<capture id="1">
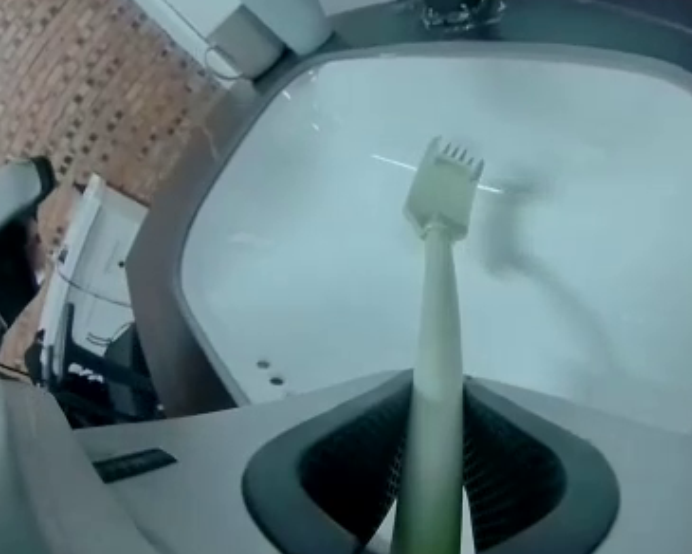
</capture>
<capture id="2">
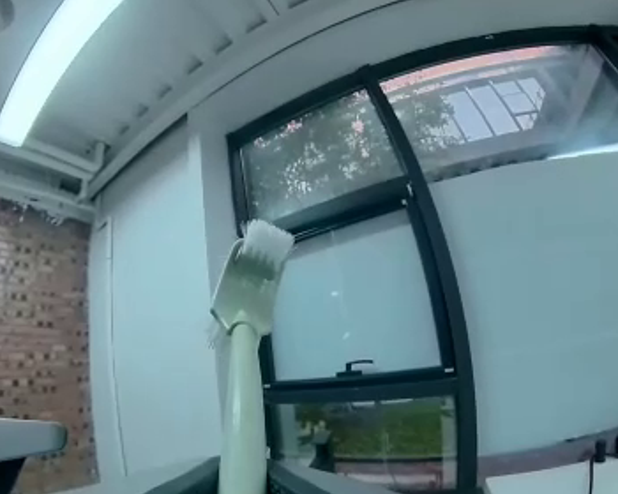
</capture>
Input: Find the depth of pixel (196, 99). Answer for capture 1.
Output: Its depth is about 189.8 cm.
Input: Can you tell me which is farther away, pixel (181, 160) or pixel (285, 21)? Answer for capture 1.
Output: Pixel (181, 160) is further away.
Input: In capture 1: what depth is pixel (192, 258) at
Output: 36.7 cm or so.
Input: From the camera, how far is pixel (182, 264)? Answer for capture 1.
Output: It's about 37.1 cm away.
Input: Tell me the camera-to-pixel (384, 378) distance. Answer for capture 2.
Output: The depth is 124.1 cm.
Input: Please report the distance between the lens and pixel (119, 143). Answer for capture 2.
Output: 207.2 cm from the camera.
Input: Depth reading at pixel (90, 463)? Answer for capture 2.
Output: Approximately 131.3 cm.
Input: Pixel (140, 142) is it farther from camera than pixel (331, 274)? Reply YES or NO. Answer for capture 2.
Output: YES.
